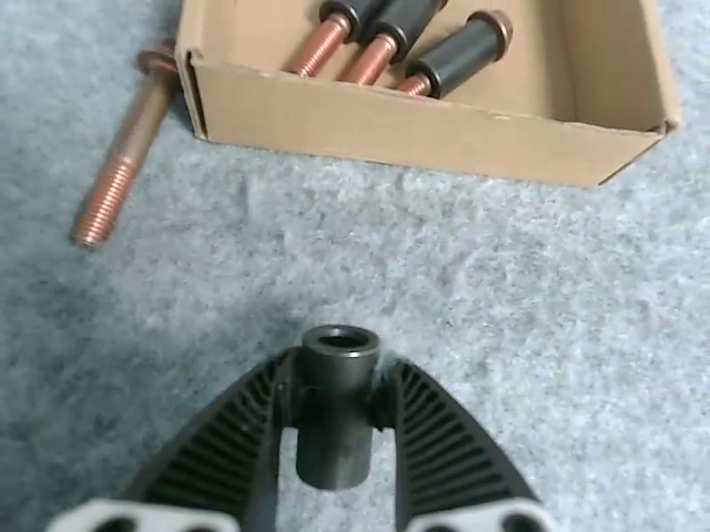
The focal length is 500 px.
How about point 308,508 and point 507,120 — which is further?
point 507,120

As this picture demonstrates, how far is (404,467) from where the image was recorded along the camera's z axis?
0.292 ft

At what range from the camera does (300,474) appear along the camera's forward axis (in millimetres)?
119

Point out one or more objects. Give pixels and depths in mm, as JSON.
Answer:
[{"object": "black sleeve", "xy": [333, 439], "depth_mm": 114}, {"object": "grey worktop", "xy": [533, 289], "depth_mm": 174}, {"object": "cardboard box", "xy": [423, 128], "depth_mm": 161}, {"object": "loose bolt", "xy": [122, 151], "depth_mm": 158}]

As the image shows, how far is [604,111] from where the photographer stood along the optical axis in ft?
0.64

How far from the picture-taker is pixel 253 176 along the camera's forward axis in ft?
0.56

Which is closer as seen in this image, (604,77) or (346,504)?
(346,504)

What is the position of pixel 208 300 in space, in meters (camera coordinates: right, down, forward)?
(-0.048, 0.010, 0.150)

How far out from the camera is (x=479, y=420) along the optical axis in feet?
0.50

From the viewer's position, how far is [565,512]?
0.486 feet

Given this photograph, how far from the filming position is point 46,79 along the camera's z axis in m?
0.17

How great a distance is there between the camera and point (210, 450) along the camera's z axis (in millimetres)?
87

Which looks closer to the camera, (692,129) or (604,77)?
(604,77)

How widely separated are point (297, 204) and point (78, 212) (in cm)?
6.7

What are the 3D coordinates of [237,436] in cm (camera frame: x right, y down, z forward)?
(-2.4, 3.1, 9.2)

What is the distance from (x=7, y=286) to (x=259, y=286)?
7.0 centimetres

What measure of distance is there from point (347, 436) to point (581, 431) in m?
0.09

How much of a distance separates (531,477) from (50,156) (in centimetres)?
17.9
